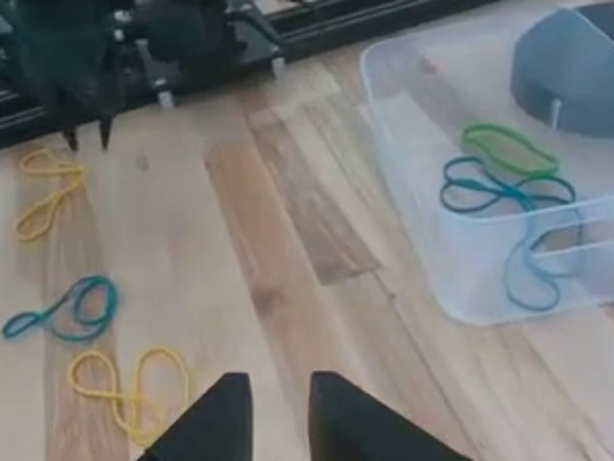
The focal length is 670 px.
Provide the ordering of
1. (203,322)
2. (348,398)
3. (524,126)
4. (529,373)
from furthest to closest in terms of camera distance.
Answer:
(524,126)
(203,322)
(529,373)
(348,398)

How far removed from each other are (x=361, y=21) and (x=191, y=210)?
27.3 cm

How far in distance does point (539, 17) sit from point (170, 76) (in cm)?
32.8

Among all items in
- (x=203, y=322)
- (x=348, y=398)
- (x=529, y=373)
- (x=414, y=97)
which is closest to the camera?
(x=348, y=398)

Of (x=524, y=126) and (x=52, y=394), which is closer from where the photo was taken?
(x=52, y=394)

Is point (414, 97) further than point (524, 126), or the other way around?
point (414, 97)

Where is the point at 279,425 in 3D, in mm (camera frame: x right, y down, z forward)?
(-15, 100, 339)

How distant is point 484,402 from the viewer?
0.34 m

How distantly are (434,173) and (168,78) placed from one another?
25.8cm

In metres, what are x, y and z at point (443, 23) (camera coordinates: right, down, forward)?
(0.123, -0.191, 0.657)

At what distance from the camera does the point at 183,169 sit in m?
0.53

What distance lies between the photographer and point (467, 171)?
477 millimetres

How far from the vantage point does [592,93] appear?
0.48 metres

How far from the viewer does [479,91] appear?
1.810 feet

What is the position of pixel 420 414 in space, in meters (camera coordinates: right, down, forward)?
(0.056, 0.092, 0.335)

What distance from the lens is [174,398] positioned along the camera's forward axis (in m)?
0.36

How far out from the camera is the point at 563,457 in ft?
1.02

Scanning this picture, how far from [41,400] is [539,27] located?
44.2 centimetres

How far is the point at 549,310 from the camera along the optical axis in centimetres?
37.5

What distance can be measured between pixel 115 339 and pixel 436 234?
0.650ft

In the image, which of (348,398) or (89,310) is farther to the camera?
(89,310)

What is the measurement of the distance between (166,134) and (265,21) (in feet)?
0.51

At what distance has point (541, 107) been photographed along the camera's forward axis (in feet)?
1.67
